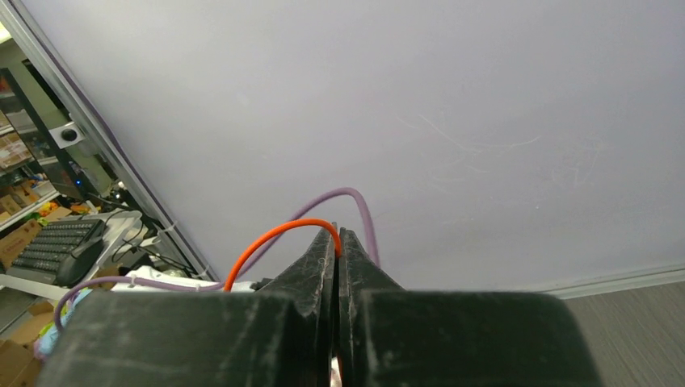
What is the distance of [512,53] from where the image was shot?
512 mm

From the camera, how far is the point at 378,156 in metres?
0.621

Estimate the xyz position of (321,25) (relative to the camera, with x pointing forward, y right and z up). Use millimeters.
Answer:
(523, -35, 255)

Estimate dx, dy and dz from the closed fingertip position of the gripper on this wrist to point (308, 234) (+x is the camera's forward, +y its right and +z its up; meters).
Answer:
(0.581, -0.073, -0.066)

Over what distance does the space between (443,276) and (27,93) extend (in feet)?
2.874

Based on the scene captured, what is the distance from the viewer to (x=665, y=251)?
64.8 centimetres

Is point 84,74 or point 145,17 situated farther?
point 84,74

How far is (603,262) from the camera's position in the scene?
0.676 m

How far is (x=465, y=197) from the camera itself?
64.1 cm

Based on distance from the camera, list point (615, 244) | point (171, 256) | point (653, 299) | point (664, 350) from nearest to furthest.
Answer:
point (664, 350) → point (653, 299) → point (615, 244) → point (171, 256)

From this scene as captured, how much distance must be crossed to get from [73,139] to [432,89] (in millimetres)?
659

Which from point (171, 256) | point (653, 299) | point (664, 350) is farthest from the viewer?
point (171, 256)

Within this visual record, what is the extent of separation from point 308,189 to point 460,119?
0.987ft

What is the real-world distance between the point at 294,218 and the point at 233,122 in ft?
0.719

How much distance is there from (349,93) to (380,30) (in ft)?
0.347

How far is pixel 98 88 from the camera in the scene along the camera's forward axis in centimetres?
62.1

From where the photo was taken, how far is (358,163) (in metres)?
0.633

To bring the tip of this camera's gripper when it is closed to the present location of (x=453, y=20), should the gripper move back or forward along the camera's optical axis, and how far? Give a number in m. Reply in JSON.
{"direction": "forward", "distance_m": 0.350}

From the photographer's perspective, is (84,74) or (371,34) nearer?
(371,34)

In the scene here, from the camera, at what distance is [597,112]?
53.9 cm

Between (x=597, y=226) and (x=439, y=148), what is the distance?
0.338 m

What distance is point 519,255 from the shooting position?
0.693 meters

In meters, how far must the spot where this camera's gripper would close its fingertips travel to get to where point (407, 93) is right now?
0.461

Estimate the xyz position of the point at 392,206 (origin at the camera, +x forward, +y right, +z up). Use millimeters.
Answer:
(671, 93, -23)

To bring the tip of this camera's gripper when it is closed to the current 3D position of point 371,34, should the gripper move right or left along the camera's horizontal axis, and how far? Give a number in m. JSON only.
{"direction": "right", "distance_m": 0.043}

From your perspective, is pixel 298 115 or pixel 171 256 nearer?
pixel 298 115

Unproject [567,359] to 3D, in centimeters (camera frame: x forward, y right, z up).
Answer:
(3.1, 2.0, -1.5)
